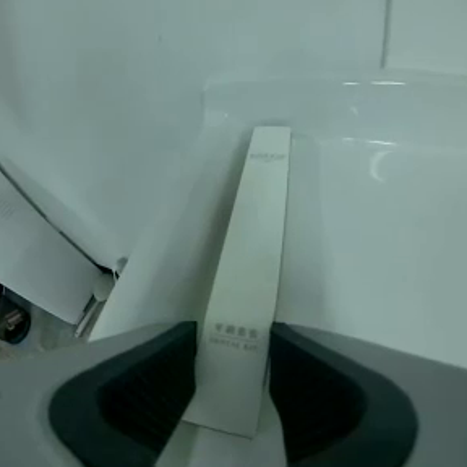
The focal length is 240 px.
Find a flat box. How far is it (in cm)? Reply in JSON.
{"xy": [253, 242], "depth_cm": 13.0}
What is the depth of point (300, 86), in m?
0.186
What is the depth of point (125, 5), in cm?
17.7
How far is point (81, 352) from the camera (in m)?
0.070
